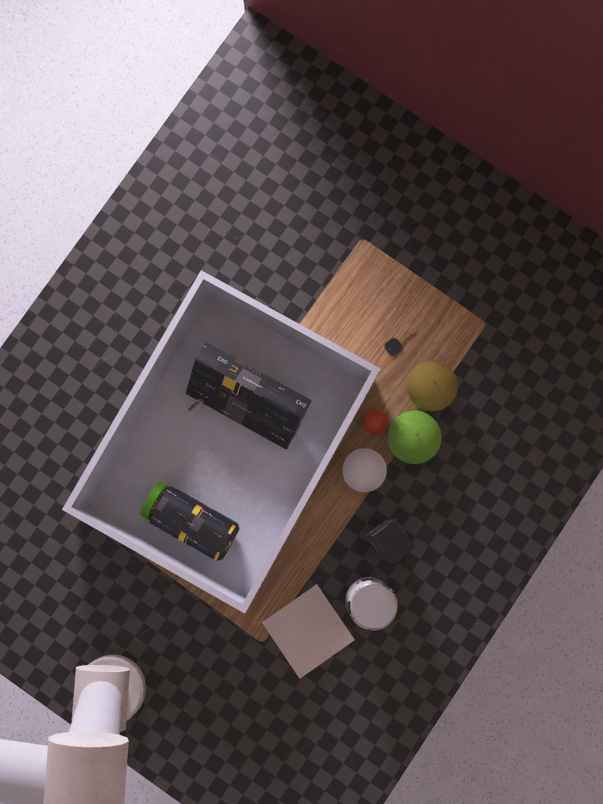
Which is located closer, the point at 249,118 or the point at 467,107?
the point at 467,107

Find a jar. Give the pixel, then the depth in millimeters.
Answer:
[371, 604], 1519 millimeters

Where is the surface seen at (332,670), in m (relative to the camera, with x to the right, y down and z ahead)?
(0.047, 0.405, 1.628)

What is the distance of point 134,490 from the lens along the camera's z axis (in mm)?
1657

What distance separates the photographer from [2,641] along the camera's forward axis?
5.361ft

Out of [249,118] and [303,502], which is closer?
[303,502]

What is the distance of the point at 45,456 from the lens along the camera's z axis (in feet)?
5.471

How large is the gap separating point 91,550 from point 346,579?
1.290ft

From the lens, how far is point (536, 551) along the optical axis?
1.649 m

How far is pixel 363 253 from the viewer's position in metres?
1.704

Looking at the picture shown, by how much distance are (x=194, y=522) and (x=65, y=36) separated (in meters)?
1.527

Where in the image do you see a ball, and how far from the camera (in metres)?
(364, 469), 1.596 metres

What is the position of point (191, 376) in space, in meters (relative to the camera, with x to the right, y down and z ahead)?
(-0.166, -0.038, 1.616)

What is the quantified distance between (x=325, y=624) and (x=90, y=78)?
5.147 feet

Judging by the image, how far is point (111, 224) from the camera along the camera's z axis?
1.712 m

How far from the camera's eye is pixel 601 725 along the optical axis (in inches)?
94.80

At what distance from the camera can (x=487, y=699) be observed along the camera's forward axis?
2.415 meters

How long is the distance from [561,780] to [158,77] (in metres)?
1.877
